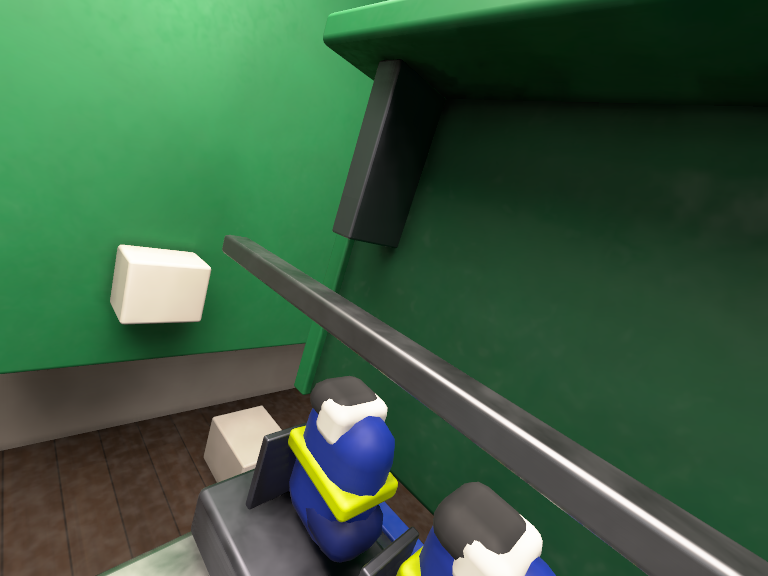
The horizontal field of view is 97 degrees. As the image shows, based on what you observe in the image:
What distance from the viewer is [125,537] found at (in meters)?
1.14

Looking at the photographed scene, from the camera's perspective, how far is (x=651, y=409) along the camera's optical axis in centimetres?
42.6

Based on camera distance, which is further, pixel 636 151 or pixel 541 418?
pixel 541 418

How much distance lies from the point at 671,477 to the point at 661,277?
0.24 metres

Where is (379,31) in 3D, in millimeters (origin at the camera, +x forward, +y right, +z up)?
(489, -7, 371)

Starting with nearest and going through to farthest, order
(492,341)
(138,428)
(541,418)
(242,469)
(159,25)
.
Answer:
(541,418) → (492,341) → (159,25) → (242,469) → (138,428)

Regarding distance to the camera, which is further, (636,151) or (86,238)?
(86,238)

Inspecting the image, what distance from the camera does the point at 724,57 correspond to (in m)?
0.32

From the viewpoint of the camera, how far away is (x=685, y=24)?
0.30m

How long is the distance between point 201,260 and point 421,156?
2.434 feet

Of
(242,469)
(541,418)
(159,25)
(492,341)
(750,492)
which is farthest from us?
(242,469)

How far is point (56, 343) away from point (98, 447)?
0.79 metres

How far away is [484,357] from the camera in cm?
57.2

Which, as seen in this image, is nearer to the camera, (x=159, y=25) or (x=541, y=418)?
(x=541, y=418)

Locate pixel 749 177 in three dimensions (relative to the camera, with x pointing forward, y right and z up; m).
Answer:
(0.378, 0.409, 0.124)

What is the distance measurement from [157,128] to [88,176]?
20.5 centimetres

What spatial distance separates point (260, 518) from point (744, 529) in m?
0.56

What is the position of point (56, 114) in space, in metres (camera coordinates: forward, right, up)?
(0.759, -0.735, 0.389)

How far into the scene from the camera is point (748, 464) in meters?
0.37

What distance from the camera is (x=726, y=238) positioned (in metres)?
0.39

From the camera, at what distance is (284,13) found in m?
1.00

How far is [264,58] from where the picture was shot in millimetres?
1008

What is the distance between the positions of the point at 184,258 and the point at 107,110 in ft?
1.28
